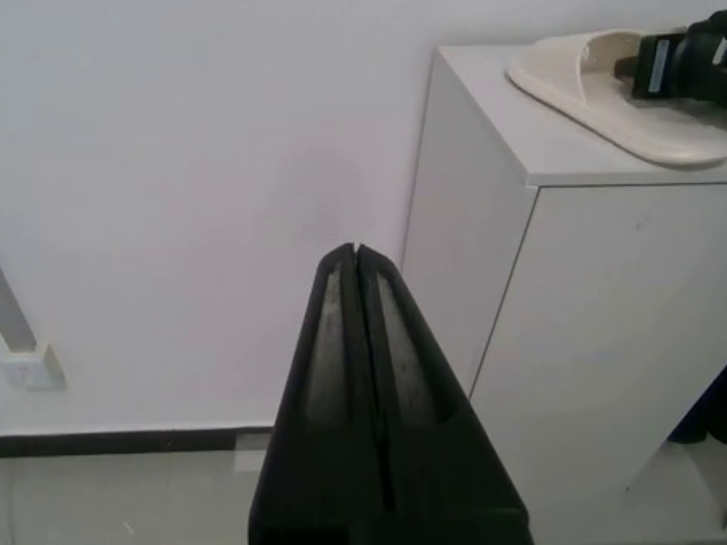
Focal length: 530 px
The distance between the camera and the spot at (535, 468) comes out to 21.3 inches.
The spot at (584, 383) has a depth from the camera of 17.5 inches.
From the lens, the spot at (122, 39) is about 17.9 inches away.
